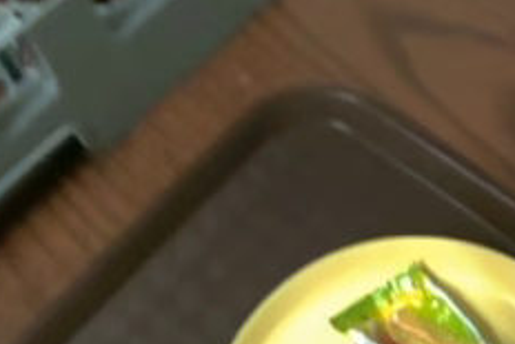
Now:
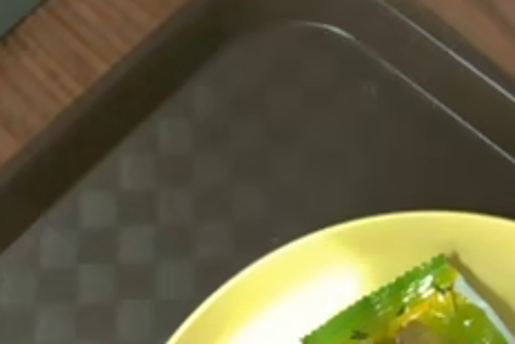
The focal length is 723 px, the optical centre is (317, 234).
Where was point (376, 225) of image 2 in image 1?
[373, 247]
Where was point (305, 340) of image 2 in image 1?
[331, 320]
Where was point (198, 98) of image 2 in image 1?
[252, 174]
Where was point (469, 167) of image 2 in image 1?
[431, 211]
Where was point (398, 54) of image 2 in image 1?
[381, 140]
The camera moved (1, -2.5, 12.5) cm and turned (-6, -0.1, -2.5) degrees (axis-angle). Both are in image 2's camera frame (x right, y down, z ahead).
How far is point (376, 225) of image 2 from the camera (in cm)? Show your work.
In image 1: (373, 247)
Lens distortion: small
With the camera's turn undone = (373, 247) rotated by (6, 0.1, 2.5) degrees = (375, 174)
Disparity in y = 174 - 225 = -51 px
Pixels from centre = 174 - 234 = -60 px
Depth = (focal length * move down - pixels from centre * move ahead) / disparity = (723 * (-2.5) - (-60) * 12.5) / (-51) = (-1807.5 - (-750)) / (-51) = -1057.5 / (-51) = 20.7 cm
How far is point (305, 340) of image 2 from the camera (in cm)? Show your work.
In image 1: (331, 320)
Lens distortion: small
With the camera's turn undone = (331, 320) rotated by (6, 0.1, 2.5) degrees = (330, 244)
Disparity in y = 244 - 340 = -96 px
Pixels from centre = 244 - 234 = 10 px
Depth = (focal length * move down - pixels from centre * move ahead) / disparity = (723 * (-2.5) - 10 * 12.5) / (-96) = (-1807.5 - 125) / (-96) = -1932.5 / (-96) = 20.1 cm
